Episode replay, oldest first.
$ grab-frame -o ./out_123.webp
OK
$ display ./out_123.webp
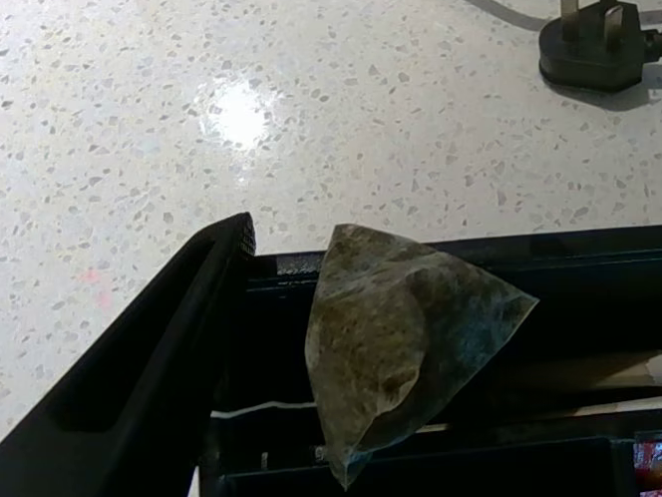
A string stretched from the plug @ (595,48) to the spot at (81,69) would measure 18.6 centimetres.
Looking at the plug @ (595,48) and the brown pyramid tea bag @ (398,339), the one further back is the plug.
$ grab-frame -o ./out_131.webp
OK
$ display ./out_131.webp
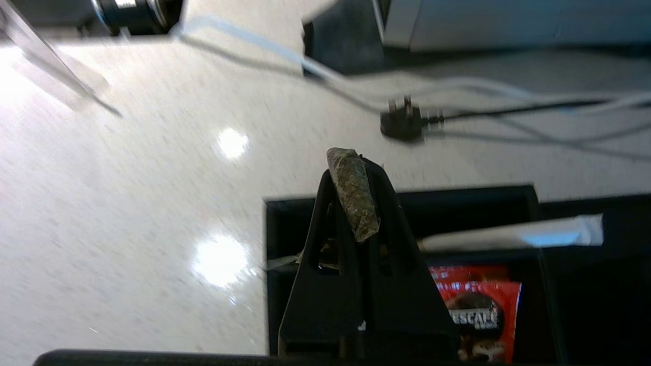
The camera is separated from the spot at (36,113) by 31.7 centimetres.
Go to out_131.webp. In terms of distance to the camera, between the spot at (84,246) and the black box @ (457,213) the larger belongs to the spot at (84,246).
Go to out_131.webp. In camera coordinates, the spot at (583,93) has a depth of 33.6 centimetres.
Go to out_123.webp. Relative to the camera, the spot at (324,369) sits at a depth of 10.8 centimetres.
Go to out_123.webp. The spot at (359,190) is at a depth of 22.5 centimetres.
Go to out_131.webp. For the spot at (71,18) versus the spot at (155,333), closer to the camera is the spot at (155,333).
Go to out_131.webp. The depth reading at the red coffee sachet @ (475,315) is 20.7 centimetres.
